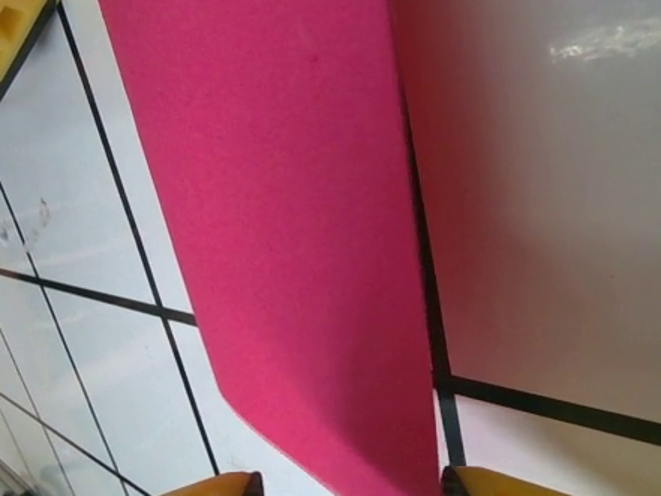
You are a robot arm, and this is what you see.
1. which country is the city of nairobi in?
nairobi is in kenya.
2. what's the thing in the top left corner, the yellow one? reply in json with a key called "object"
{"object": "part of something yellow with a dark edge, too cut off to identify"}
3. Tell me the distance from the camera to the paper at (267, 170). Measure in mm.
108
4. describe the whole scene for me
a bright pink flat piece, probably paper or card, runs down the middle of the view with one corner cut at a slant. behind it is a shiny white tiled surface with dark lines, and part of something yellow shows in the top left corner. two yellow-orange gripper tips with dark ends poke in along the bottom edge.
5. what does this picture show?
a close view of a flat, bright pink sheet that looks like paper or card, in front of white tiles with dark lines between them.
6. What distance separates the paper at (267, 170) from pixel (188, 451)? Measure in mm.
135
